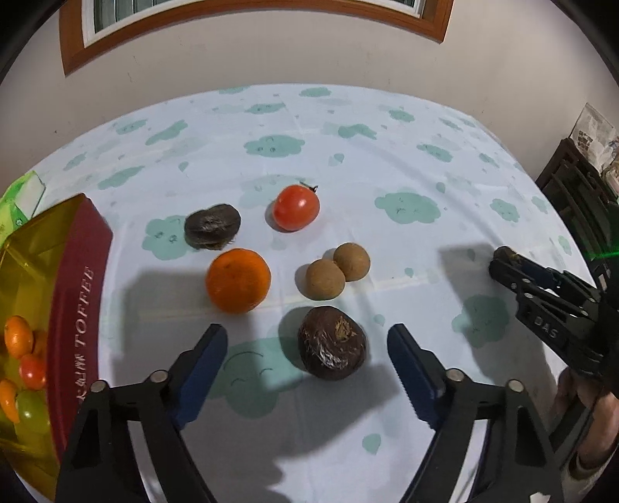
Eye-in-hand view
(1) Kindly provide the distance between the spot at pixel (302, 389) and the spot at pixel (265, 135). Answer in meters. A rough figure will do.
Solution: Straight line: 0.26 meters.
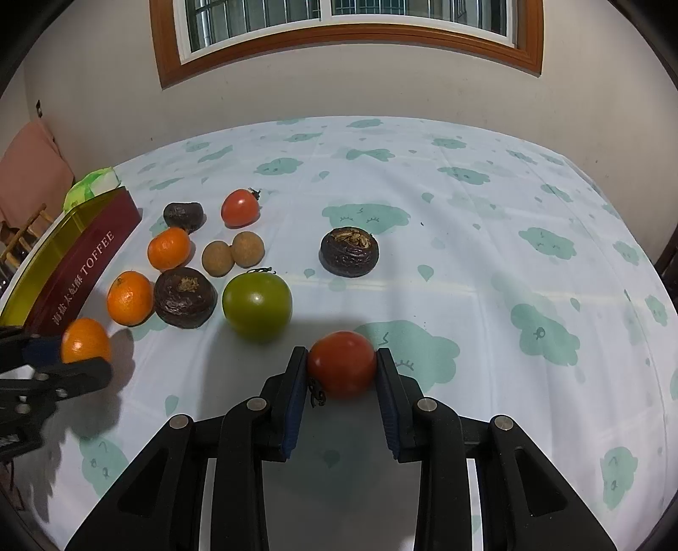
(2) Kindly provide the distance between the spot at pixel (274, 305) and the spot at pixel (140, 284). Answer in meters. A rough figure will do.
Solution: Straight line: 0.11 meters.
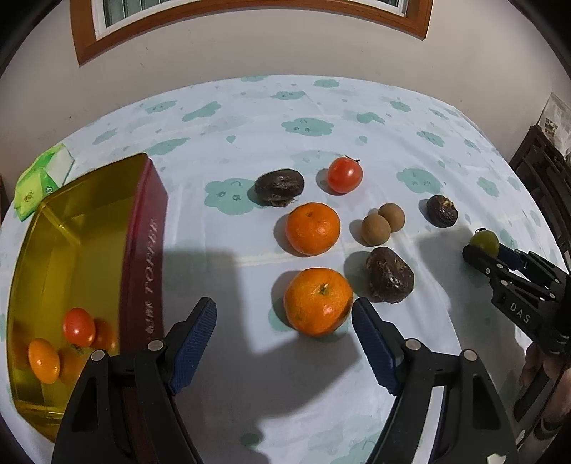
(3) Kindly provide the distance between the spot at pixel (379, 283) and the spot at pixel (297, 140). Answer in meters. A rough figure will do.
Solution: Straight line: 0.19 meters.
